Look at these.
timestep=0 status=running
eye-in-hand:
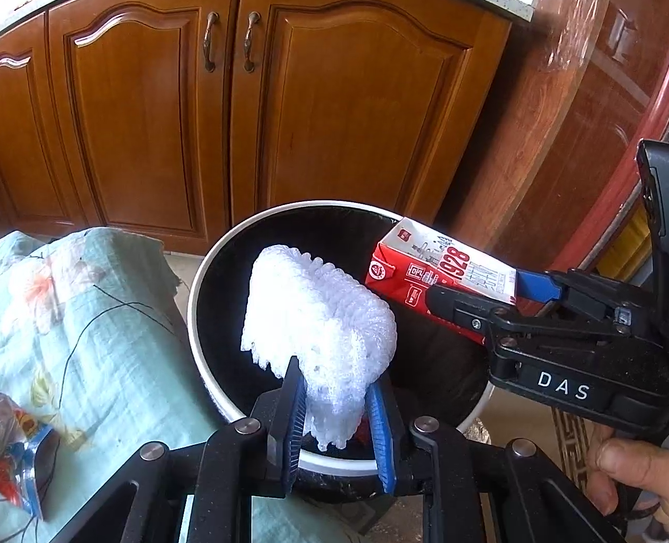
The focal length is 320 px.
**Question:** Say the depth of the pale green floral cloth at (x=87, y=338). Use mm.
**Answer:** 156 millimeters from the camera.

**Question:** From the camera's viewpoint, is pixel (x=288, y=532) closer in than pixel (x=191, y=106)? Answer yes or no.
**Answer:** yes

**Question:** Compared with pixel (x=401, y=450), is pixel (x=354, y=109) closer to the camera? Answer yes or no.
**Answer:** no

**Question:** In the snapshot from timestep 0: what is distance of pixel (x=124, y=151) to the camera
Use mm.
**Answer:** Around 529 millimeters.

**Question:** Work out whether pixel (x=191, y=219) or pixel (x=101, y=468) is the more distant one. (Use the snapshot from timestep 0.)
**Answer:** pixel (x=191, y=219)

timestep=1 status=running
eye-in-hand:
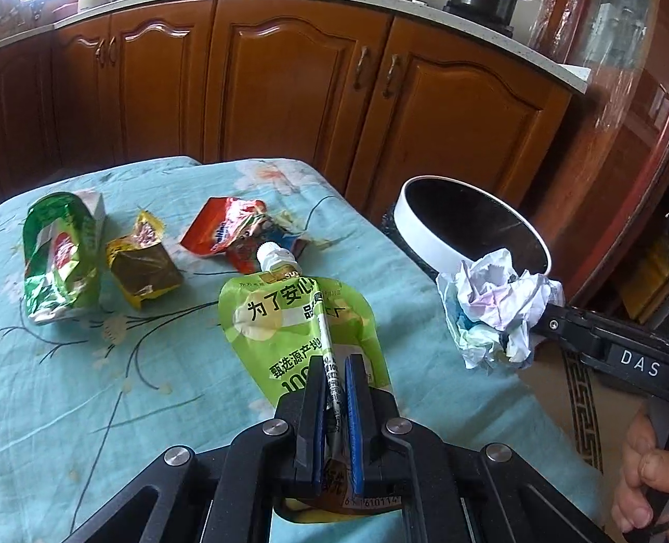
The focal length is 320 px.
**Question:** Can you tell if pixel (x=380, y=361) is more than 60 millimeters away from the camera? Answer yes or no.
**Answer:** yes

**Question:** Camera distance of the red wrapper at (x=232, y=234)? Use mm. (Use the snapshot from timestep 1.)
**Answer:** Estimated at 239 millimeters.

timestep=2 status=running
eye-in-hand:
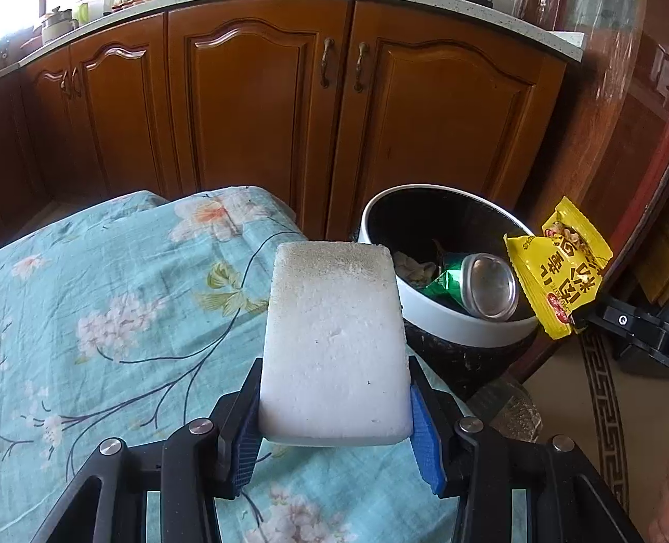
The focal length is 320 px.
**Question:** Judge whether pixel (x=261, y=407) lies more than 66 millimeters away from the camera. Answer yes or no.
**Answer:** yes

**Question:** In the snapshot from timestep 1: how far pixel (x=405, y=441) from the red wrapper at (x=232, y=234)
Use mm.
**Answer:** Best guess: 203 millimeters.

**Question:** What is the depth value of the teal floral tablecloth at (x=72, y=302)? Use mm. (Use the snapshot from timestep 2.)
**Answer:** Estimated at 211 millimeters.

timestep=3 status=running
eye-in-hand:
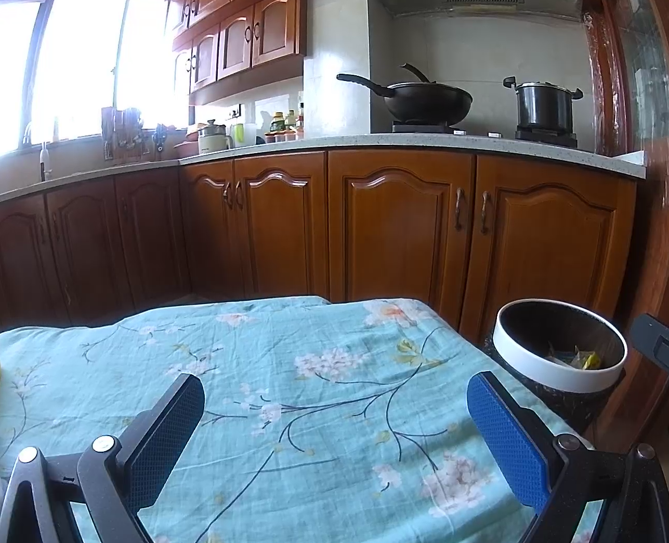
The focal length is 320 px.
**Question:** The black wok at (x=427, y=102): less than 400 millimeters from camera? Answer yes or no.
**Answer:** no

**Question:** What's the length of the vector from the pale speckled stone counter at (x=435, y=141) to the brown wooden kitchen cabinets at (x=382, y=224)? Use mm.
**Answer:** Around 262 millimeters, point to point.

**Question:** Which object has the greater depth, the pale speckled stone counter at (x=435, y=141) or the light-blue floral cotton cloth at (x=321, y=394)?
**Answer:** The more distant is the pale speckled stone counter.

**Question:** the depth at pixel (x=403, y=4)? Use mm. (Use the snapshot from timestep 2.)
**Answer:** Looks like 395 millimeters.

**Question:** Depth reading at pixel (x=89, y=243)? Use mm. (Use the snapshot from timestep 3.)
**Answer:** It's about 1042 millimeters away.

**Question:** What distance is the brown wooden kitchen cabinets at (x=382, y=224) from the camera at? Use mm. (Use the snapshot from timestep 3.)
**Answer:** Roughly 869 millimeters.

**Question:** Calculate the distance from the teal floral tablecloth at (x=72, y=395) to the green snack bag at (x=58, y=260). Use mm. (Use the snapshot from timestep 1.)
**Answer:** Estimated: 83 millimeters.

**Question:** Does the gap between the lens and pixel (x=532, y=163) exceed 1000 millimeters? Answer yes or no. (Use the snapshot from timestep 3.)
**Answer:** no

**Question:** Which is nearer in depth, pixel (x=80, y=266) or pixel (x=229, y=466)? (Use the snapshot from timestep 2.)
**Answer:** It's pixel (x=229, y=466).

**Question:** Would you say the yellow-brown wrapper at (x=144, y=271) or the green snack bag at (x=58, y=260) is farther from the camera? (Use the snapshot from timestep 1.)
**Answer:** The yellow-brown wrapper sits farther back.

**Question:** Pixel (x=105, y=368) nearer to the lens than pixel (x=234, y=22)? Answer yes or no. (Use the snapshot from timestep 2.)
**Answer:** yes

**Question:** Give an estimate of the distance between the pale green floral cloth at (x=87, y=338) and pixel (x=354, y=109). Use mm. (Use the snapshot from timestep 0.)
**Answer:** They're about 492 millimeters apart.

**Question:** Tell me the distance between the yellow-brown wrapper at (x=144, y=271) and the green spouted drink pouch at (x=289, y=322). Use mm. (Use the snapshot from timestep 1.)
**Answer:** I'd say 123 millimeters.

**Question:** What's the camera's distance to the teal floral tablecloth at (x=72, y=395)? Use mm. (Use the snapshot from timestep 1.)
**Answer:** 143 millimeters or so.

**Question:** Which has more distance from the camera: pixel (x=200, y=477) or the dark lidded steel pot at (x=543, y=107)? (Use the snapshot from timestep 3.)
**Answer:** My answer is the dark lidded steel pot at (x=543, y=107).

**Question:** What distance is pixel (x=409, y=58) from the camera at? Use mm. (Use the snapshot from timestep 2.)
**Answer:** 461 millimeters or so.

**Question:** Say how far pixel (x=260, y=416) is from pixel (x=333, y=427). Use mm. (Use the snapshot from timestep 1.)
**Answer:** I'd say 89 millimeters.

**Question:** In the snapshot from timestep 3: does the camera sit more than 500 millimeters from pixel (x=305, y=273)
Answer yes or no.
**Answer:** yes

